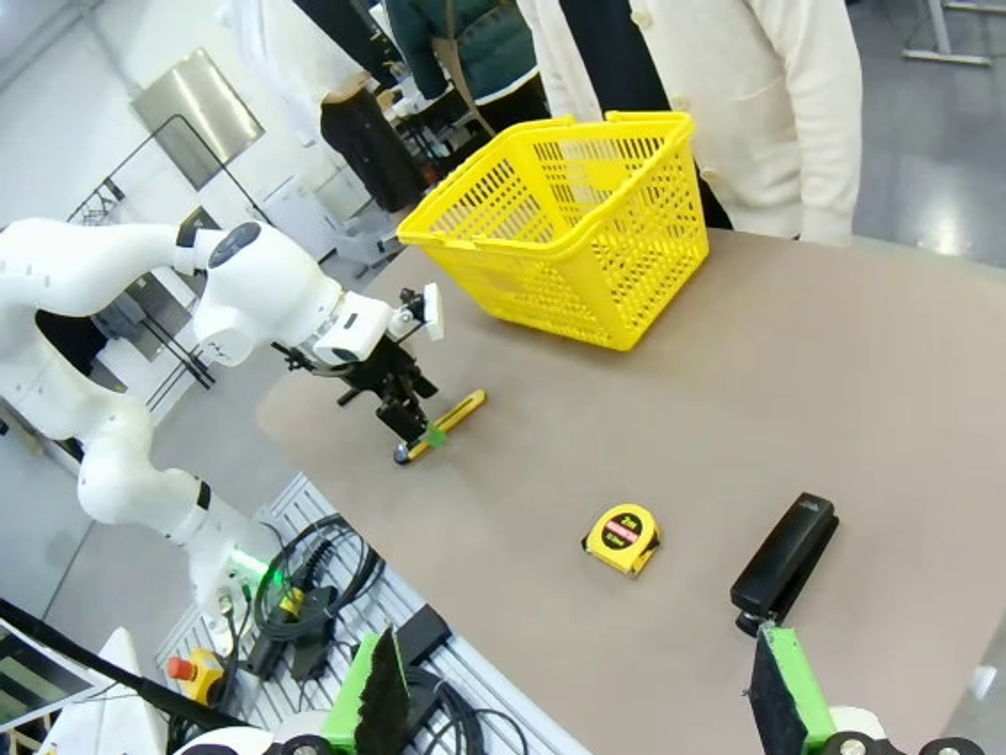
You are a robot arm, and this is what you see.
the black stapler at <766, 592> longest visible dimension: 11.8 cm
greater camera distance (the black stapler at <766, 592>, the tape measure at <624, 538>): the tape measure
